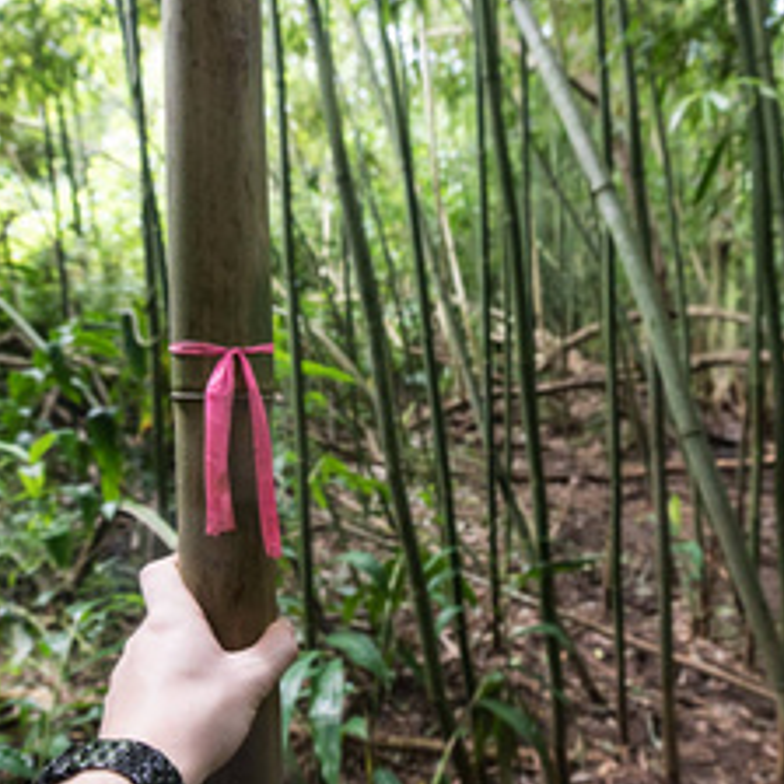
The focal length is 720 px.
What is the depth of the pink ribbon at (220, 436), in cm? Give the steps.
Edge pixels: (262, 343), (271, 559)
Physical size ≈ 17.2 cm
Size in pixels = √((271 − 262)² + (559 − 343)²) = 216 px
Depth = focal length × physical size ÷ size in pixels = 720 × 17.2 ÷ 216 = 57.3 cm
